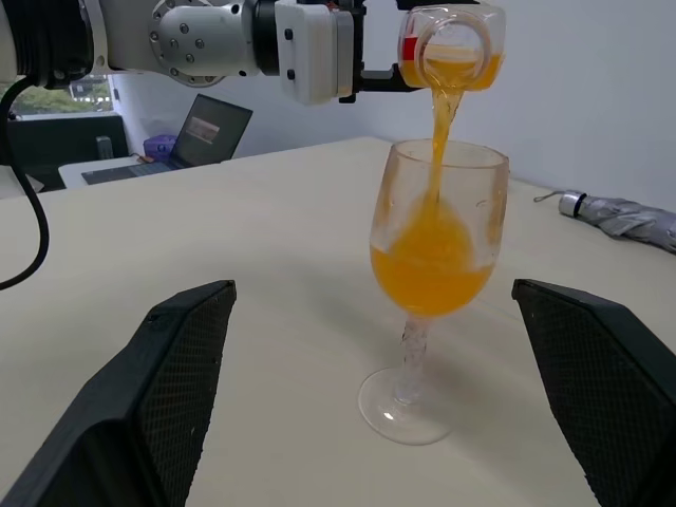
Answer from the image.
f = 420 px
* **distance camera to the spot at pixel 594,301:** 7.9 centimetres
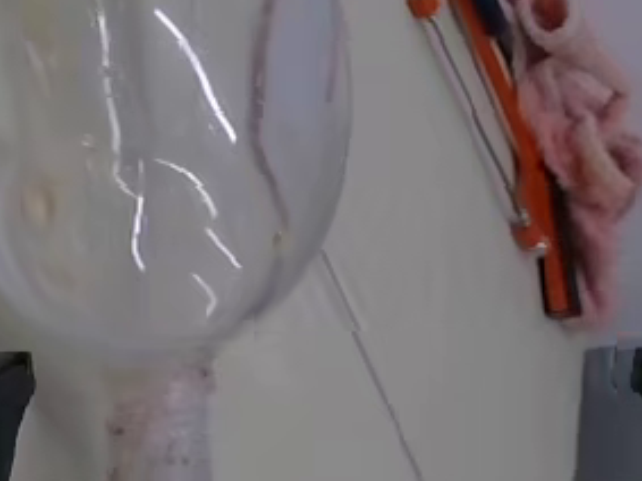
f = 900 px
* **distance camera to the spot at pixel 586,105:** 62.1 centimetres
